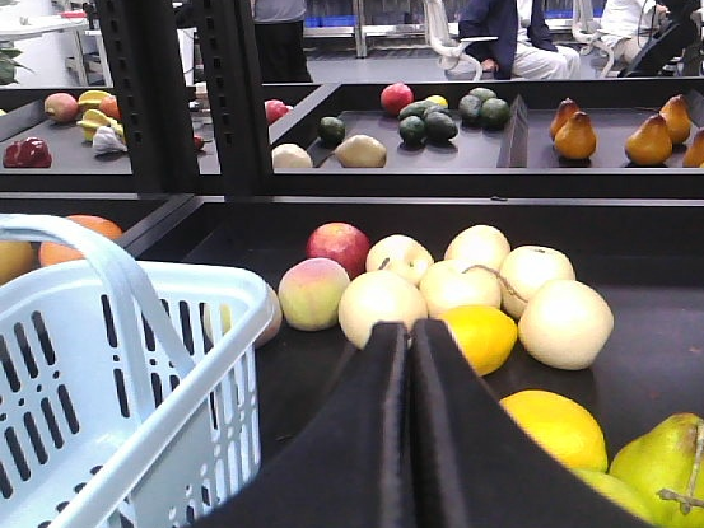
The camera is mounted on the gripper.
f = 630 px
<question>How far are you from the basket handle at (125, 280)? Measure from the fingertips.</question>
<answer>Looks like 21.8 cm.</answer>
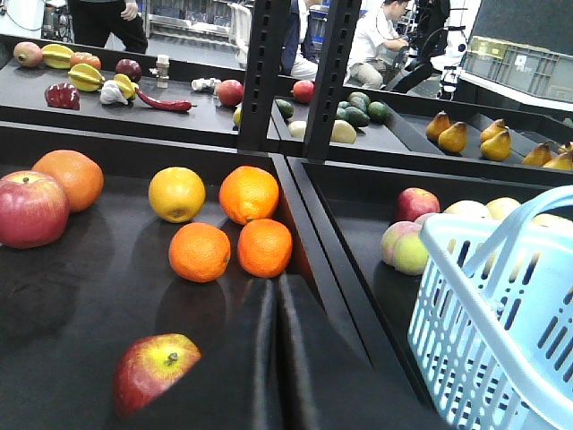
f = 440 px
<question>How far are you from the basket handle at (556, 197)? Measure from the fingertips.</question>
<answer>Looks like 28.2 cm.</answer>
